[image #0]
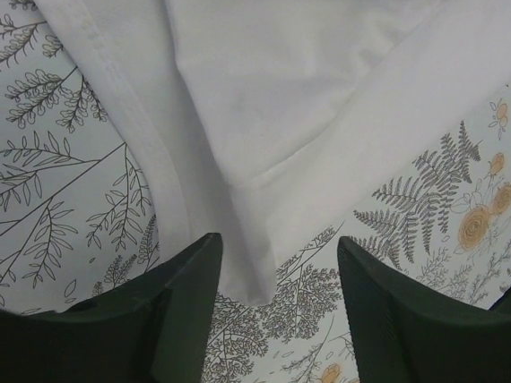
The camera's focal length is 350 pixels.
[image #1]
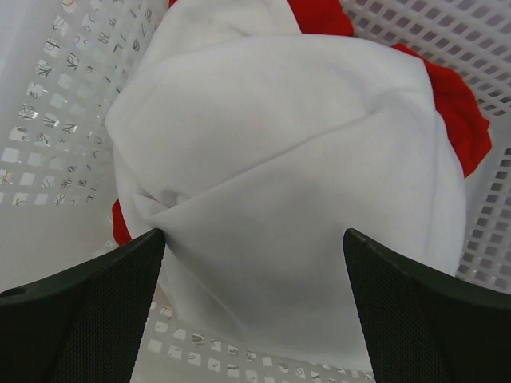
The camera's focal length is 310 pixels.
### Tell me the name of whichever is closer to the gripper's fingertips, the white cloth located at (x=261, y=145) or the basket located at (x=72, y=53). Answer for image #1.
the white cloth

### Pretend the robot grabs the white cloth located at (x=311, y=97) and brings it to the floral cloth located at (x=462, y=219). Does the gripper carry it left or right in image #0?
right

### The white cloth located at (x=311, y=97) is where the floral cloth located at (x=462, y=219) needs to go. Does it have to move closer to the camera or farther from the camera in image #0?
closer

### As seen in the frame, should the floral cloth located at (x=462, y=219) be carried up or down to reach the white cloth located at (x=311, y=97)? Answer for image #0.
up

